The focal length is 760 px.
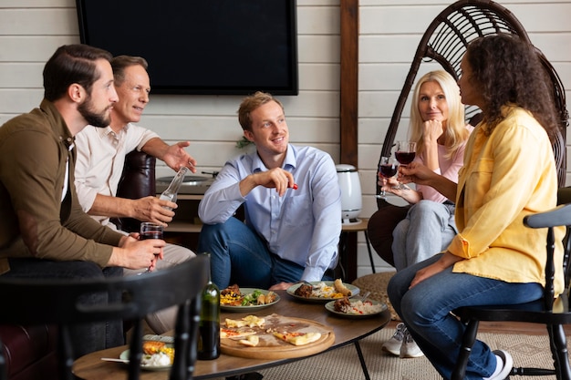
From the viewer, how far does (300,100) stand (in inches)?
172

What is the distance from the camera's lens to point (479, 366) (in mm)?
2246

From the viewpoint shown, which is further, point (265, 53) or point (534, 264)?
point (265, 53)

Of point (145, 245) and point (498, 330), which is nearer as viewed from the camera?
point (145, 245)

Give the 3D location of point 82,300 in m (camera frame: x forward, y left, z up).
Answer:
(2.23, 0.60, -0.33)

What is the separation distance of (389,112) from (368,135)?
178mm

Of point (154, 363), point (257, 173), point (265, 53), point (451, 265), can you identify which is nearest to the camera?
point (154, 363)

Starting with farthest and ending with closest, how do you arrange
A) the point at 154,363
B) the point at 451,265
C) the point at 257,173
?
the point at 257,173
the point at 451,265
the point at 154,363

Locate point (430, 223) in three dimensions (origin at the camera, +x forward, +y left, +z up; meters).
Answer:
(3.06, -0.59, -0.14)

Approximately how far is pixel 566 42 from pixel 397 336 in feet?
6.52

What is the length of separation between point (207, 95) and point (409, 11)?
1248 mm

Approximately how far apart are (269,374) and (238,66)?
204 cm

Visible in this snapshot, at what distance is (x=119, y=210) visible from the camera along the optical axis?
2.93 m

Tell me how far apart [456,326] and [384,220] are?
114cm

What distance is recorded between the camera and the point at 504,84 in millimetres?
2232

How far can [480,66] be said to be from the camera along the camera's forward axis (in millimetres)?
2252

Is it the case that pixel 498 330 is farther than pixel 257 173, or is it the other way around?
pixel 498 330

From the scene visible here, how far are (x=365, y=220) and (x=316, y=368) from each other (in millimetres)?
1314

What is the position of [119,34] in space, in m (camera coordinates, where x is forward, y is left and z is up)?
(4.43, 0.97, 0.91)

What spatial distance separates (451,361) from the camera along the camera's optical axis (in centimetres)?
225

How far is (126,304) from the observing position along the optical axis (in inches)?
45.9

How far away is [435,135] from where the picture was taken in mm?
3297

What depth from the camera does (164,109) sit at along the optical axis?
14.8ft
